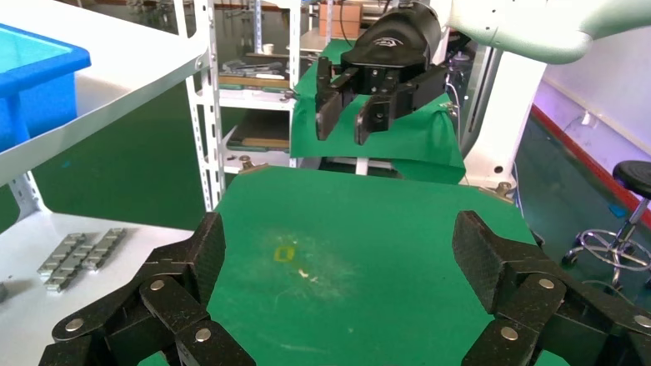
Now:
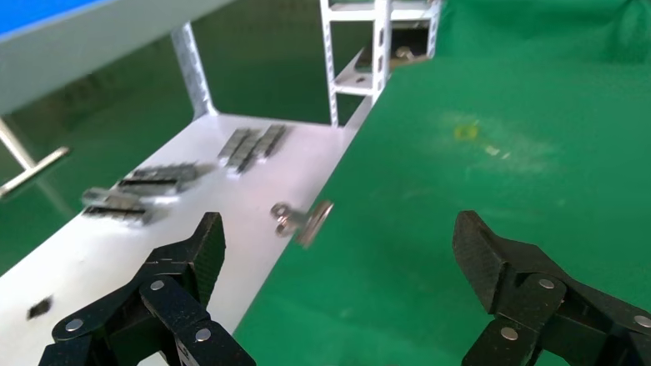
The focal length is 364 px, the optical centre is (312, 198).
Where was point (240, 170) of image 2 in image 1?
[63, 287]
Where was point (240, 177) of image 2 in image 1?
[62, 296]
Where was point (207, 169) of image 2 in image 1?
[22, 288]
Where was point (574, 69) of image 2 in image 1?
[382, 184]
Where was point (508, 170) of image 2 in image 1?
[313, 296]
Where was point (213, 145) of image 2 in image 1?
[35, 256]
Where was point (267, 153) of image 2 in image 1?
[98, 265]
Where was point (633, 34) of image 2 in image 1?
[439, 140]
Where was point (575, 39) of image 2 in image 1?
[401, 140]
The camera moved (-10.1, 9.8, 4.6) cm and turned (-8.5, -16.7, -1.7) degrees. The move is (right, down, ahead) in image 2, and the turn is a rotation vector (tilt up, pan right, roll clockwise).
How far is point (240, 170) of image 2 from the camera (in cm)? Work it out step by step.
Match in image 1: (63, 287)
Lens distortion: small
Without the rotation = (63, 287) rotated by (8.5, 16.7, 1.7) degrees = (198, 218)
Disparity in y = 218 - 170 = 48 px
Pixels from centre = 218 - 198 = 20 px
Depth = (focal length · move down - pixels from centre · move ahead) / disparity = (364 · 9.8 - 20 · 4.6) / 48 = (3567.2 - 92) / 48 = 3475.2 / 48 = 72.4 cm
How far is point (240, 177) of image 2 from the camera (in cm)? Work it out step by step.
Match in image 1: (62, 296)
Lens distortion: small
Without the rotation = (62, 296) rotated by (8.5, 16.7, 1.7) degrees = (198, 226)
Disparity in y = 226 - 177 = 49 px
Pixels from centre = 226 - 198 = 28 px
Depth = (focal length · move down - pixels from centre · move ahead) / disparity = (364 · 9.8 - 28 · 4.6) / 49 = (3567.2 - 128.8) / 49 = 3438.4 / 49 = 70.2 cm
